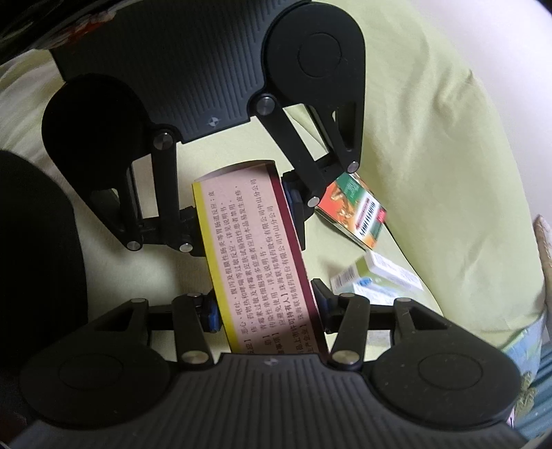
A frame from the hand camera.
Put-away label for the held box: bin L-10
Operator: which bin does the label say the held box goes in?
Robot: Bin L-10
Operator: Is the spot at (376, 276) less than 0.2 meters from the camera? Return JSON.
Robot: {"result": false}
Operator: closer one? the spot at pixel (247, 72) / the spot at pixel (374, 67)
Return JSON.
Robot: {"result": "spot at pixel (247, 72)"}
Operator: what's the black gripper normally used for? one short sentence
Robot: It's used to grasp and hold objects so they can be picked up and moved.
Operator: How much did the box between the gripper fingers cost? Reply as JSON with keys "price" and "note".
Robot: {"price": null, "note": "can't tell the price from the photo"}
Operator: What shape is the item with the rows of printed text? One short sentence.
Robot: It's a long rectangular box.
Operator: Check whether the distance from the camera to the spot at pixel (422, 227) is below 1 meter. Return JSON.
Robot: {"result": true}
